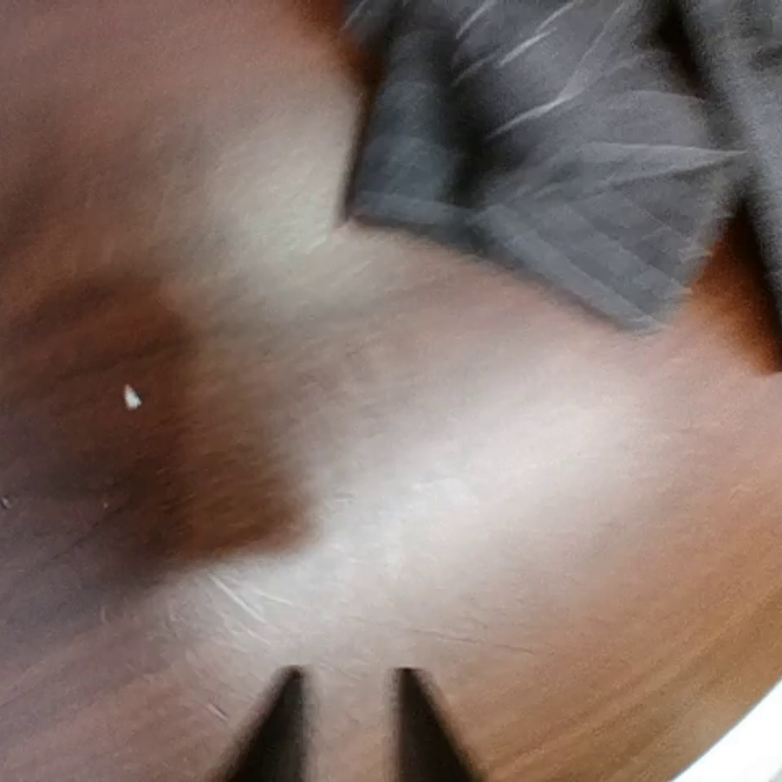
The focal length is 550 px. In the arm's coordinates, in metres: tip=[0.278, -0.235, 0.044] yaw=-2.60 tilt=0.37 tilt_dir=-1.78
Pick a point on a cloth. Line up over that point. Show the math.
Cloth: pixel (540, 139)
Going straight down, the gripper lands at: (313, 603)
Error right in the image: about 0.052 m
Error up in the image: about 0.112 m
Image right, in the arm's axes = (cos(yaw), sin(yaw)) = (cos(-2.60), sin(-2.60)) = (-0.857, -0.516)
Image up, in the arm's axes = (-sin(yaw), cos(yaw)) = (0.516, -0.857)
Move = error right * image right + error up * image up = 0.052 * (-0.857, -0.516) + 0.112 * (0.516, -0.857) = (0.013, -0.123) m
New position = tip + move = (0.278, -0.235) + (0.013, -0.123) = (0.291, -0.358) m
Length of the move = sqrt(0.013^2 + (-0.123)^2) = 0.124 m
Already lined up (within 0.02 m)? 0.124 >= 0.02, so no
